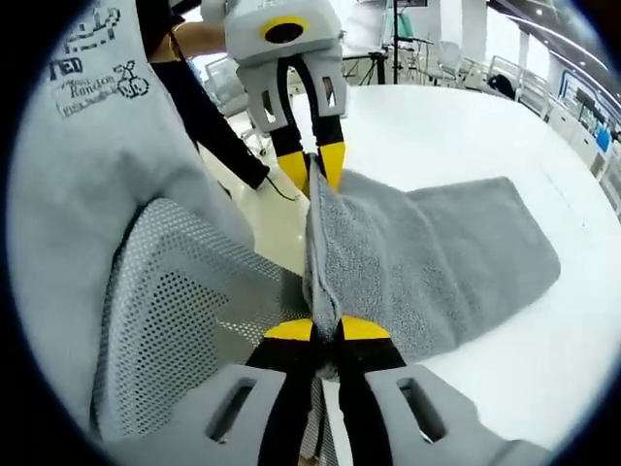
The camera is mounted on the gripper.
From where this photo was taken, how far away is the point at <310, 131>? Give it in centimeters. 38.8 cm.
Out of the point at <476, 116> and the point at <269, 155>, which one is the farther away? The point at <269, 155>.
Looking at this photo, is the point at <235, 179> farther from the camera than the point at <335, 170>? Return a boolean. True
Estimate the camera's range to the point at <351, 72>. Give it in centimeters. 275.8 cm.
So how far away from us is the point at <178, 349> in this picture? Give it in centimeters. 8.9 cm.
